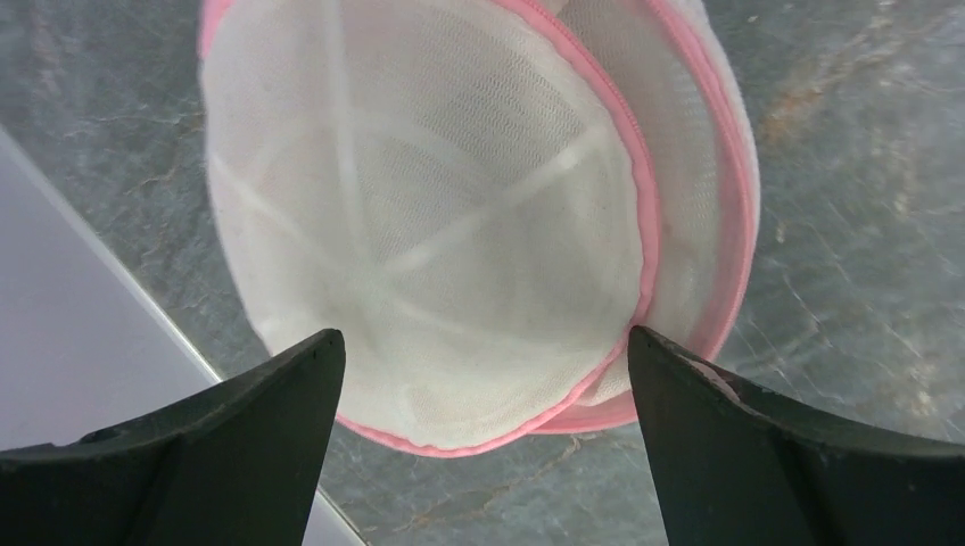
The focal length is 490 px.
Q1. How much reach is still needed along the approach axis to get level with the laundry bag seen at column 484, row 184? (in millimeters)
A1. 16 millimeters

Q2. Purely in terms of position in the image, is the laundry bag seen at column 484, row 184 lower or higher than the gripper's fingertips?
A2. higher

